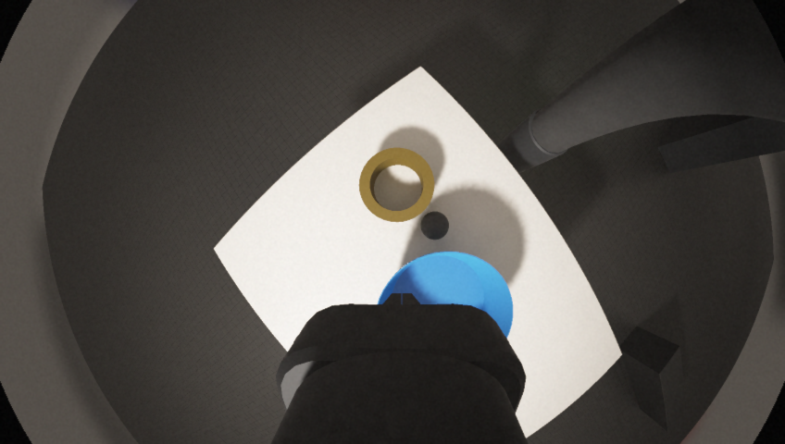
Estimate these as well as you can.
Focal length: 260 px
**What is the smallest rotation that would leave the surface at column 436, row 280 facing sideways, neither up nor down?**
90 deg

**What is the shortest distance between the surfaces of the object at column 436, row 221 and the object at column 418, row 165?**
0.6 centimeters

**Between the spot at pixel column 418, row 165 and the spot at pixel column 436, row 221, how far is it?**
8.4 centimeters

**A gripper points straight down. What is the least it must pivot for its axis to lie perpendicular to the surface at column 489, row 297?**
78 deg

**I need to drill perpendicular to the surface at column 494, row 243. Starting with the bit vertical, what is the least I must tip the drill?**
0 deg

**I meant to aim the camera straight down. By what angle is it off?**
3 deg

